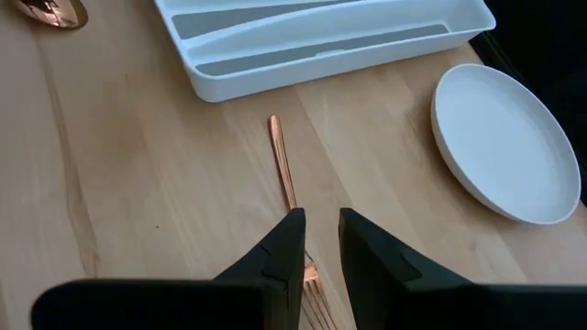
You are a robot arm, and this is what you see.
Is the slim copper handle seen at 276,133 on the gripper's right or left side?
It's left for the slim copper handle seen at 276,133.
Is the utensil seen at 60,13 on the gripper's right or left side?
It's left for the utensil seen at 60,13.
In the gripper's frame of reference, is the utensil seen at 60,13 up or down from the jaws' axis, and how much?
For the arm to point straight at the utensil seen at 60,13, its up/down shift in gripper coordinates is 8.9 cm up.
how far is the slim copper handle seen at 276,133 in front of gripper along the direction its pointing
15.8 cm or so.
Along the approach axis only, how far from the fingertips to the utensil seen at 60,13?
17.4 cm.
